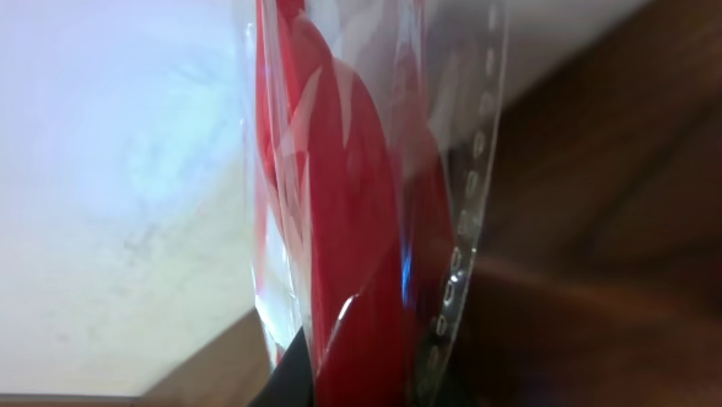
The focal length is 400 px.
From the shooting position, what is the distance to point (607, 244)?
0.177 m

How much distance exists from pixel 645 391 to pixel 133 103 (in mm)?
279

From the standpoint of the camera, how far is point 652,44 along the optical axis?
0.185m

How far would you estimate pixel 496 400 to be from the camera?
0.650 feet

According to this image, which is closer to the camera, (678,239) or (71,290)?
(678,239)

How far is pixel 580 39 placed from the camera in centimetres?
21.4

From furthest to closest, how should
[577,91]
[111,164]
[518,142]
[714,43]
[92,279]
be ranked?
[92,279] → [111,164] → [518,142] → [577,91] → [714,43]

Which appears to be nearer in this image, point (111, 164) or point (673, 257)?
point (673, 257)

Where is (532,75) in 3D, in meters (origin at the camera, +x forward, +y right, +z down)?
(0.231, 0.100, -0.074)

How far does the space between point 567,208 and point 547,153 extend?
35mm

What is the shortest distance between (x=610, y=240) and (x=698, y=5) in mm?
109

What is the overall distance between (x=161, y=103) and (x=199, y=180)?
69 millimetres

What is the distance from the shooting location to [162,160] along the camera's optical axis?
26.2 cm

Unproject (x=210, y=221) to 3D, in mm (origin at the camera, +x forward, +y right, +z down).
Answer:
(323, -123, 15)

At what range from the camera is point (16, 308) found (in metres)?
0.427

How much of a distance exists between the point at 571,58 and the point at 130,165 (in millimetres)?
279

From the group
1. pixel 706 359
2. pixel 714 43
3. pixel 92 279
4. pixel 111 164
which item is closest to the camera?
pixel 706 359

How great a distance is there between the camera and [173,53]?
0.200 metres

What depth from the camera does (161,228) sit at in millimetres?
326

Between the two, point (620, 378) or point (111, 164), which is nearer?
point (620, 378)

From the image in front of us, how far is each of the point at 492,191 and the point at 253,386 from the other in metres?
0.321

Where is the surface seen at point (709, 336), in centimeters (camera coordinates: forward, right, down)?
(14.2, 12.3, 4.7)

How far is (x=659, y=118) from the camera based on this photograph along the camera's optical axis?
0.174 metres
